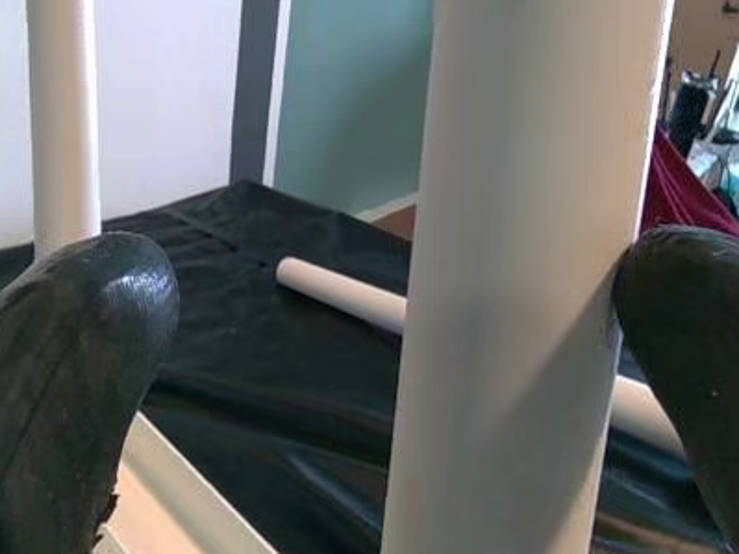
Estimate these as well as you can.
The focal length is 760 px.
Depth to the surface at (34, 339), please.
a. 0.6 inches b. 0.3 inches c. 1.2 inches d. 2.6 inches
d
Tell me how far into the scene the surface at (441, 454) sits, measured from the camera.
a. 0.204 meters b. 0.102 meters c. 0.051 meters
b
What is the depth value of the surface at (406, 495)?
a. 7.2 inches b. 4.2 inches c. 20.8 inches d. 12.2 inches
b
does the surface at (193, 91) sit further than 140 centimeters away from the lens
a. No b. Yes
a
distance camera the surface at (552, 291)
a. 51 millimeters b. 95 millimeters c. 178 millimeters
b
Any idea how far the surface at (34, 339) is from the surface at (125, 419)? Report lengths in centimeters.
2.1 centimeters.
